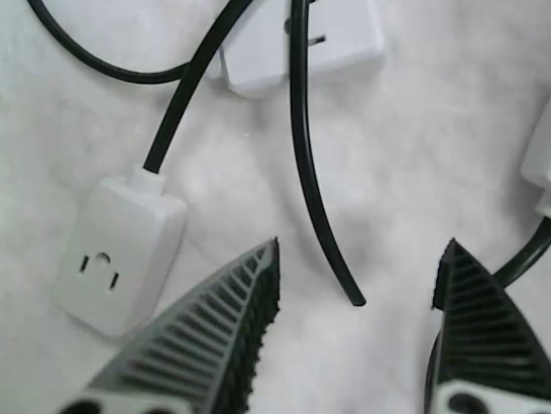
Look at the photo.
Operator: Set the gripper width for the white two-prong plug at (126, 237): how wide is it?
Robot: 2.9 cm
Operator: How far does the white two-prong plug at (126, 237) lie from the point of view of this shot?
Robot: 13.1 cm
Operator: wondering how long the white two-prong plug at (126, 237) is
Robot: 4.9 cm
